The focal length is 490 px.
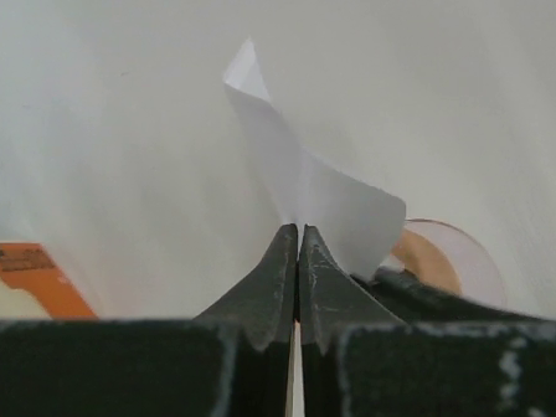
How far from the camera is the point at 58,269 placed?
0.492m

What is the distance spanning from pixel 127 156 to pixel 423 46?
0.375 meters

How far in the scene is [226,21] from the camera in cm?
56.2

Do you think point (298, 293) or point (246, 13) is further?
point (246, 13)

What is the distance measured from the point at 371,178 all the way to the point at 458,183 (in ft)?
0.343

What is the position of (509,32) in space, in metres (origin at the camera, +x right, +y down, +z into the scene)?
(0.299, -0.227, 0.596)

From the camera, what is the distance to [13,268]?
41.2 centimetres

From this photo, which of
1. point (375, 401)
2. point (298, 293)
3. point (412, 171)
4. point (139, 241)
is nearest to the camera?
point (375, 401)

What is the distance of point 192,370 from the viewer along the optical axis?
34mm

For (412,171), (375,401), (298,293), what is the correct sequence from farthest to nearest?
1. (412,171)
2. (298,293)
3. (375,401)

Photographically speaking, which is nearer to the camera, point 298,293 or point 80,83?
point 298,293

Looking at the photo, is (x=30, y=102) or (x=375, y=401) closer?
(x=375, y=401)

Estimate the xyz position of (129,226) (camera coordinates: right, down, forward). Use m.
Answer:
(-0.153, 0.018, 0.512)

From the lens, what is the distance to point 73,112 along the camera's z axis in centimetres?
52.7

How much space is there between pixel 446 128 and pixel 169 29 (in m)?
0.344

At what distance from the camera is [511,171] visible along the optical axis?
0.562 m

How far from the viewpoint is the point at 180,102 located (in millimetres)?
540

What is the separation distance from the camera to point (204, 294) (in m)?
0.507

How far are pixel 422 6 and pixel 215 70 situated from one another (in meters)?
0.276

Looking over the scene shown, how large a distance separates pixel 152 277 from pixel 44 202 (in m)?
0.135

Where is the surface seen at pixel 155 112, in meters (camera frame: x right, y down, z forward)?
(-0.134, -0.106, 0.535)

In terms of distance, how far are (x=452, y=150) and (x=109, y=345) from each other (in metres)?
0.573

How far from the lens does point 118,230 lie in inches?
20.08
